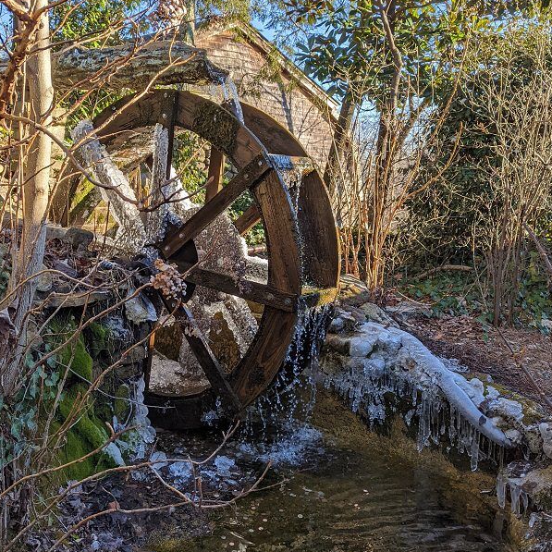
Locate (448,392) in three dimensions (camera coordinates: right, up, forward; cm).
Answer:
(118, -79, 458)

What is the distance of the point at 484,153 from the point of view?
8162 mm

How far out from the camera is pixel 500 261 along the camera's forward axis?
6.54m

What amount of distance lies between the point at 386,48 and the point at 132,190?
4313 millimetres

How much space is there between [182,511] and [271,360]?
1.42 m

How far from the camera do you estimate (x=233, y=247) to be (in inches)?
219

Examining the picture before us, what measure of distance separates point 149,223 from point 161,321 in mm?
2627

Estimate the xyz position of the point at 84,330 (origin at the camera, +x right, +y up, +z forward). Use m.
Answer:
(-1.14, -0.33, 3.91)

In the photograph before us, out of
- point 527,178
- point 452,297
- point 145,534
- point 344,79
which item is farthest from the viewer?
point 344,79

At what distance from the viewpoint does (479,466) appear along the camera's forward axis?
169 inches

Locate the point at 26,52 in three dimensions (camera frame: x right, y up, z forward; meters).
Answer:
(-0.64, 0.57, 1.64)

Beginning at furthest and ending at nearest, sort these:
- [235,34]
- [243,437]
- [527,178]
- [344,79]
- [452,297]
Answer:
[235,34]
[344,79]
[452,297]
[527,178]
[243,437]

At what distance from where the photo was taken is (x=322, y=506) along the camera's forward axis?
3867mm

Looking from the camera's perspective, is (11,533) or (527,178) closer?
(11,533)

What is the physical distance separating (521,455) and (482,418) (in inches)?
13.5

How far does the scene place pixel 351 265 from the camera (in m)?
7.11

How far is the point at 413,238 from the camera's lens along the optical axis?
8.07m

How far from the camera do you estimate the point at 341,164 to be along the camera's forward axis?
7.25m

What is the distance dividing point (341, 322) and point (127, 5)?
6.57 metres

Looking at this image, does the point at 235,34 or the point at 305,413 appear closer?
the point at 305,413

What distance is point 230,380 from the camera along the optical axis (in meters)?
4.92

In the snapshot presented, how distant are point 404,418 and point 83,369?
2.34 m

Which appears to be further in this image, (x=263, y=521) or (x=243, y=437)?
(x=243, y=437)
